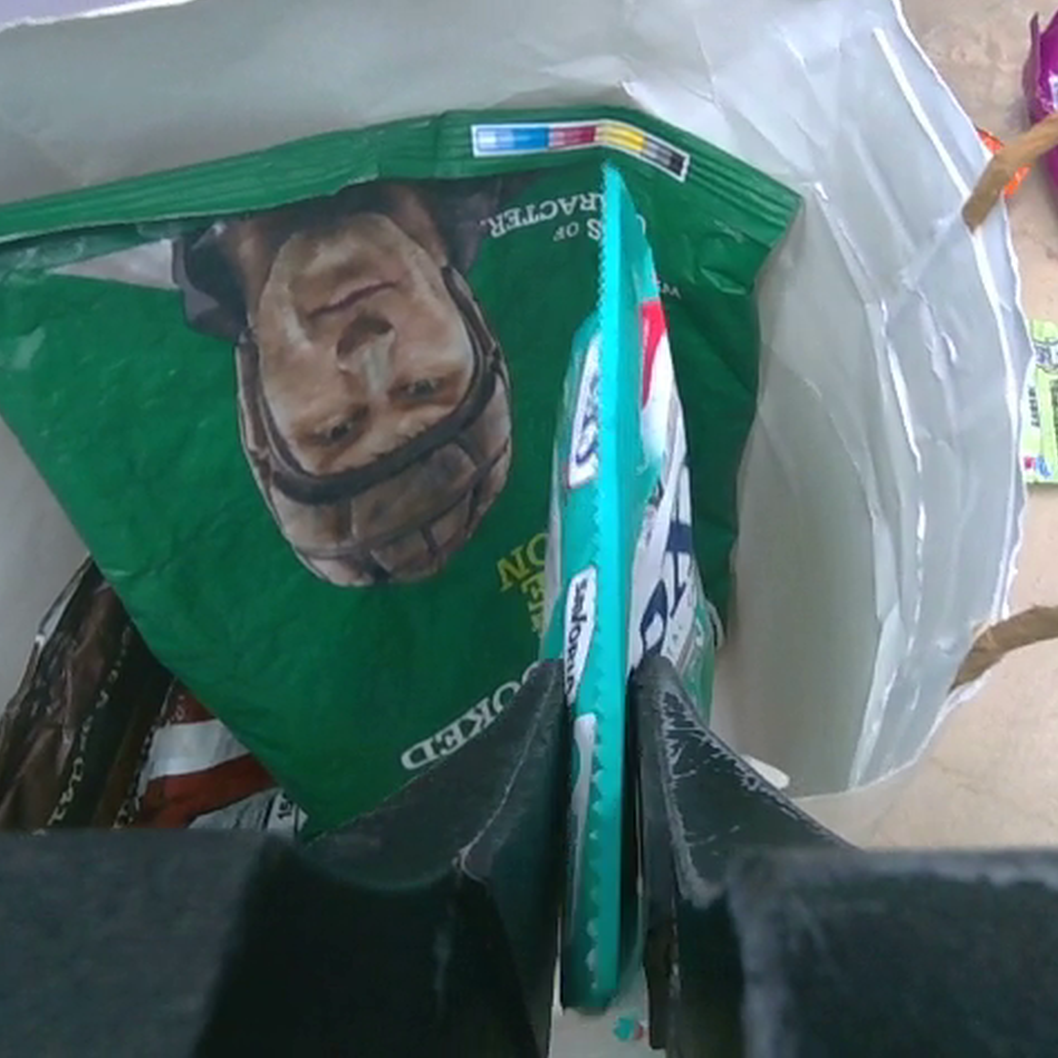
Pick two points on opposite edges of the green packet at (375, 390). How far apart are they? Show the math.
True size: about 18.1 cm
Edge pixels: (89, 550), (760, 176)
Size in the image = sqrt((760 - 89)^2 + (550 - 176)^2) = 768 px
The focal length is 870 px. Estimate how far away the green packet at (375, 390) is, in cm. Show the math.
Distance = focal length * true size / size in the image = 870 * 18.1 / 768 = 20.5 cm
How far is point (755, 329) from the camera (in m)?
0.231
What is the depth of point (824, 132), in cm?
18.0
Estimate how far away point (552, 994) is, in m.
0.103
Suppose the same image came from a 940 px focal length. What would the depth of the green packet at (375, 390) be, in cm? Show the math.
Distance = focal length * true size / size in the image = 940 * 18.1 / 768 = 22.2 cm
